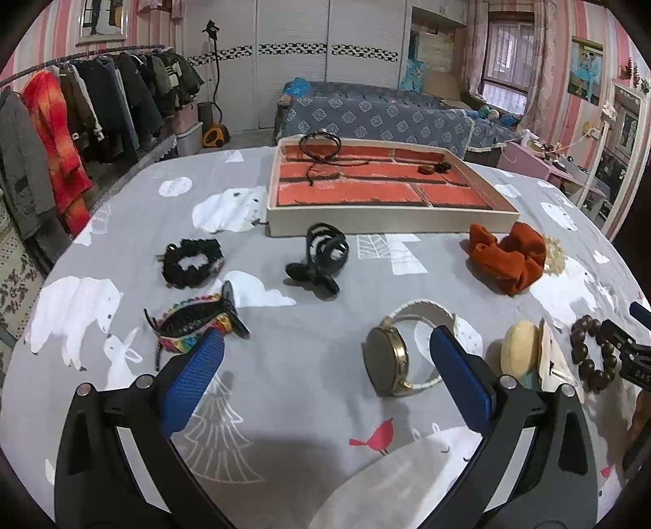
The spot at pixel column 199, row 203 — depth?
About 30.2 cm

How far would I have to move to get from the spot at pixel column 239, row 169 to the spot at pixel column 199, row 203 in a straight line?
About 10.9 cm

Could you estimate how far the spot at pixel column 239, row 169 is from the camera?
About 37.8 cm

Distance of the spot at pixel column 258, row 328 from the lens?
About 18.0 cm

